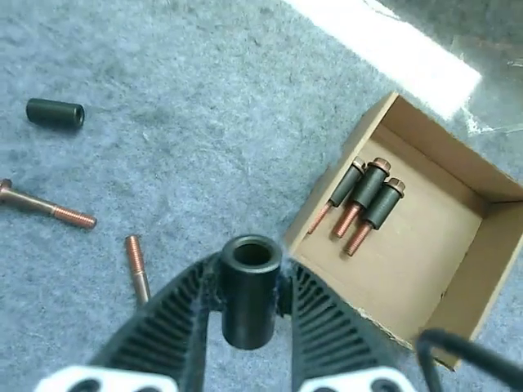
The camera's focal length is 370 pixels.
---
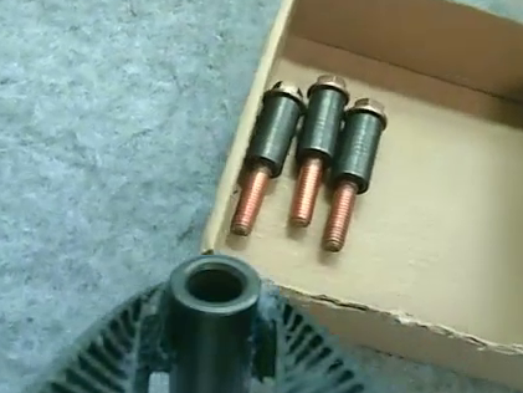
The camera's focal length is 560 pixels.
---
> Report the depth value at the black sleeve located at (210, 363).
~4.5in
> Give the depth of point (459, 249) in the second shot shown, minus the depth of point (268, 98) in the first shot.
-2.3in
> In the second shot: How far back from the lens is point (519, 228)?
~10.5in
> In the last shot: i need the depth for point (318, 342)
~4.2in
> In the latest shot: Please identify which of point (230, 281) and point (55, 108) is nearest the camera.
Point (230, 281)
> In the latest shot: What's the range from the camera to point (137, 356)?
~4.0in
